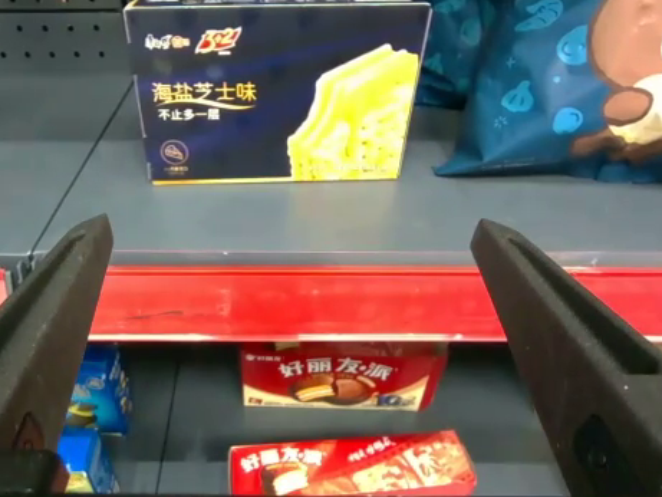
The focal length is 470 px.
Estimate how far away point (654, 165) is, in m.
0.288
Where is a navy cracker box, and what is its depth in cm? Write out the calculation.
Location: (274, 75)
Opposite edges: (135, 90), (415, 85)
Size in pixels = sqrt((415 - 135)**2 + (90 - 85)**2) = 280 px
True size ~ 16.4 cm
Depth = focal length * true size / size in pixels = 470 * 16.4 / 280 = 27.5 cm
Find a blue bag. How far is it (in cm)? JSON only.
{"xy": [598, 101], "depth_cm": 26.1}
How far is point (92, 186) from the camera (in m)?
0.307
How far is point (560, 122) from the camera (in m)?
0.270
